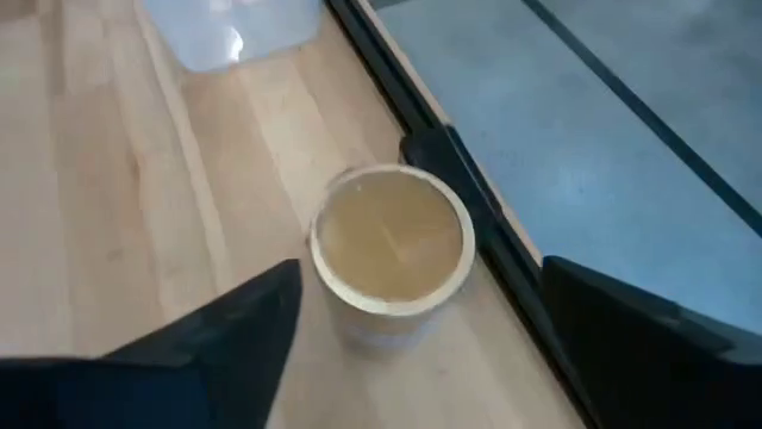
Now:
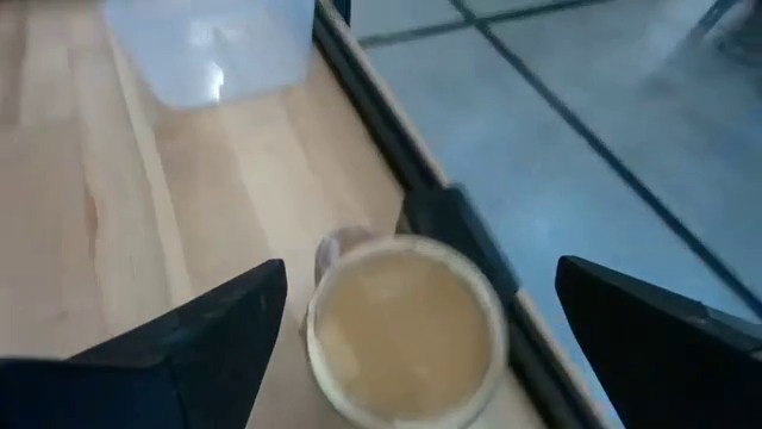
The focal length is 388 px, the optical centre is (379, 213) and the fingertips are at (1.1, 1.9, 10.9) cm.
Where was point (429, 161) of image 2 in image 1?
[430, 106]
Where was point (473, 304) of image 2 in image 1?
[446, 206]
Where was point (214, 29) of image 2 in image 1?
out of view
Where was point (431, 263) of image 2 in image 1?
[415, 179]
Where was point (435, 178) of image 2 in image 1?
[434, 117]
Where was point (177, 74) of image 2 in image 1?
[200, 39]
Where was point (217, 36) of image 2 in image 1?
[233, 2]
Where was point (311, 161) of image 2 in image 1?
[322, 112]
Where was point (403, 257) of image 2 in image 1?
[391, 175]
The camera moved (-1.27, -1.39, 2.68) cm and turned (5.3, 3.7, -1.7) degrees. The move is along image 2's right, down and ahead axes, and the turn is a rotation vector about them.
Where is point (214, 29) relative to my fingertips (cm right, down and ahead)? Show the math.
Match in image 1: out of view, so can't triangulate
Estimated depth ~ 25.3 cm
Right of the camera ~ -10.8 cm
Down from the camera ~ -12.2 cm
Offset = (right, down, depth) - fingertips = (-10.8, -12.2, 25.3) - (1.1, 1.9, 10.9) = (-11.9, -14.1, 14.4) cm
Between the fingers? no
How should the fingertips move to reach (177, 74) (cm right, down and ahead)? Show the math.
Match in image 1: (200, 39)
Lens distortion: small
Corrected for the turn = (200, 39) rotated by (-5.3, -3.7, 1.7) degrees = (181, 70)
Parallax in x = 181 - 177 = 4 px, too small to triangulate
Estimated depth ~ 26.7 cm
Right of the camera ~ -14.0 cm
Down from the camera ~ -9.7 cm
Offset = (right, down, depth) - fingertips = (-14.0, -9.7, 26.7) - (1.1, 1.9, 10.9) = (-15.1, -11.6, 15.8) cm
Between the fingers? no
